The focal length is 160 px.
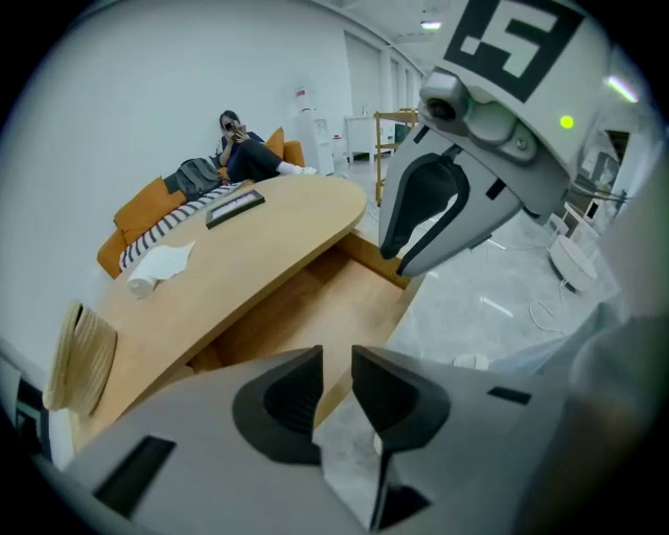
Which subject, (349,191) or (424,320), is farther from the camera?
(424,320)

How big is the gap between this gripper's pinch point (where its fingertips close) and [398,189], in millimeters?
124

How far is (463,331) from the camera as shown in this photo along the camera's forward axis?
49.7cm

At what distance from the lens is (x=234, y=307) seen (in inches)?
6.16

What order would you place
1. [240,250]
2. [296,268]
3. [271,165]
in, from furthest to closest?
[271,165] > [240,250] > [296,268]

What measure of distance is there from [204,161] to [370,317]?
171.7 cm

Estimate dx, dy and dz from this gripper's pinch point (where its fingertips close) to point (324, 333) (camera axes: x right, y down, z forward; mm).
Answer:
(-24, 51, 126)

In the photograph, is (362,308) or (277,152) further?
(277,152)

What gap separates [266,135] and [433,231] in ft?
6.668

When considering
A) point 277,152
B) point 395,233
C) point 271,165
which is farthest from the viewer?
point 277,152

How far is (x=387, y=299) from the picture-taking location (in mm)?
268

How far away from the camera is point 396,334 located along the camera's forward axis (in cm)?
54.0

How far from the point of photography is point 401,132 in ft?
7.525

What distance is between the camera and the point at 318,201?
0.315 meters

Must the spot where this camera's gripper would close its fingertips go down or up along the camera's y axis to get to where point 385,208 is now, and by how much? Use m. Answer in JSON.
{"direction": "up", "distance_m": 0.105}

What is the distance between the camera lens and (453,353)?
0.452 meters

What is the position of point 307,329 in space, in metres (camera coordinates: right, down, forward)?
(-0.043, 0.100, 0.241)

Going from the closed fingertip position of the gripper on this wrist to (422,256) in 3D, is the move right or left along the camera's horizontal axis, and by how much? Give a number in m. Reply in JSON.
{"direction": "right", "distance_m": 0.056}

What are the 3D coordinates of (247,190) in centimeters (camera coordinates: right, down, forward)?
(-29.3, -25.9, 45.6)

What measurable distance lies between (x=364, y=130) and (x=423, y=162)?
2.761 metres

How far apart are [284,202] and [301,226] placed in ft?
0.417

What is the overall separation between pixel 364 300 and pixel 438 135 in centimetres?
24.5

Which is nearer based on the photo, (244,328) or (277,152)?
(244,328)

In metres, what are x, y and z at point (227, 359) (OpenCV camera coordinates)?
(-0.174, 0.150, 0.204)

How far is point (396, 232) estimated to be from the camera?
12.7cm

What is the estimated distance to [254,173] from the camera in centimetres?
92.9

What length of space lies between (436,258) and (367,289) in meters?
0.191
